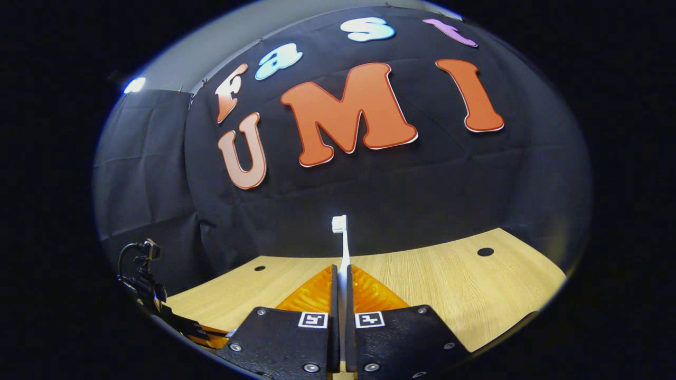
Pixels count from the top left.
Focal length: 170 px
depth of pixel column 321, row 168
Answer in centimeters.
53.3 cm
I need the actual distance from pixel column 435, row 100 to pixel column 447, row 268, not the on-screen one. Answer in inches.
21.6 in
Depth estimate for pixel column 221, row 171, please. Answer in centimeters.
69.1 cm
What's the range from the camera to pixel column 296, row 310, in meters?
0.074 m
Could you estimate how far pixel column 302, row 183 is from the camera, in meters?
0.573 m
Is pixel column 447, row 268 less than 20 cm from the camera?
no
